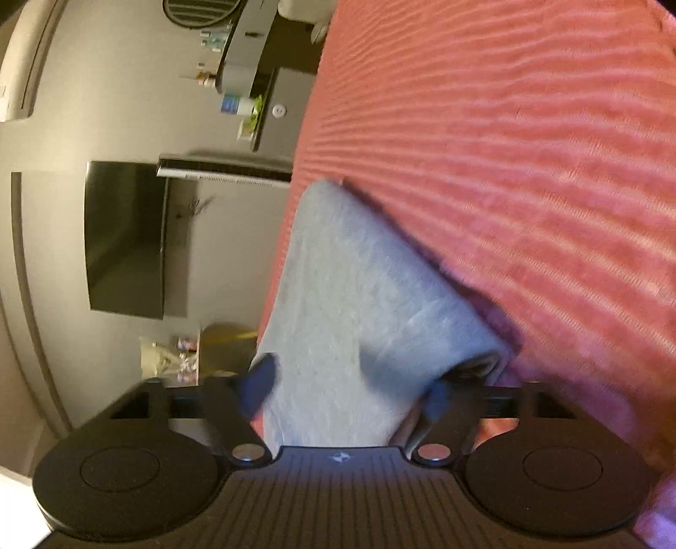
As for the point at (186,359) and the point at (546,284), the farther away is the point at (186,359).
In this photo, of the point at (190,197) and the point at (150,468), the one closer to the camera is the point at (150,468).
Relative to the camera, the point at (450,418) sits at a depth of 7.1 cm.
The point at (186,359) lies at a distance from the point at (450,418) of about 209.0 cm.
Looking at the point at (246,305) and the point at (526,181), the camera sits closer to the point at (526,181).
